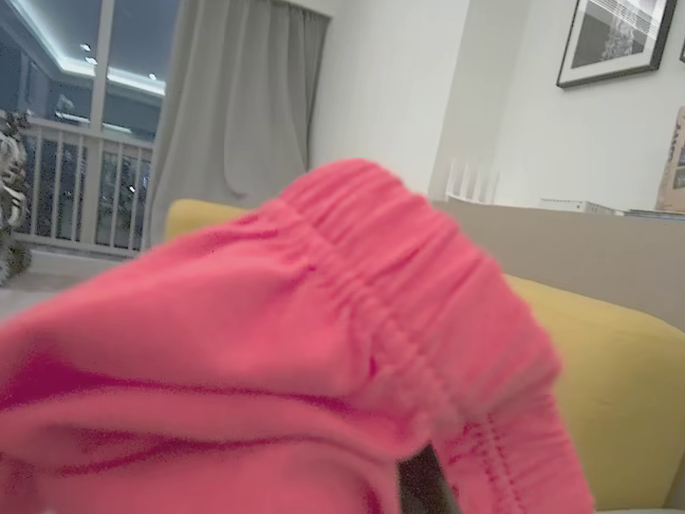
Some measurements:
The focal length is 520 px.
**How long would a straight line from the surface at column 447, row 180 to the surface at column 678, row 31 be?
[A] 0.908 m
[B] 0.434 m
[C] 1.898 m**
A

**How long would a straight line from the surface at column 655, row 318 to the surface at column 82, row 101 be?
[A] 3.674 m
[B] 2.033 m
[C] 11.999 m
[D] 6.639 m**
A

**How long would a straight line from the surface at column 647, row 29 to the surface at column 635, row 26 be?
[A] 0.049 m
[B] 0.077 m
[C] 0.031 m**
A

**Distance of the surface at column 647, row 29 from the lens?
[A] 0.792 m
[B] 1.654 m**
B

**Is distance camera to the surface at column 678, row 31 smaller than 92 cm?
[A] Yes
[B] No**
B

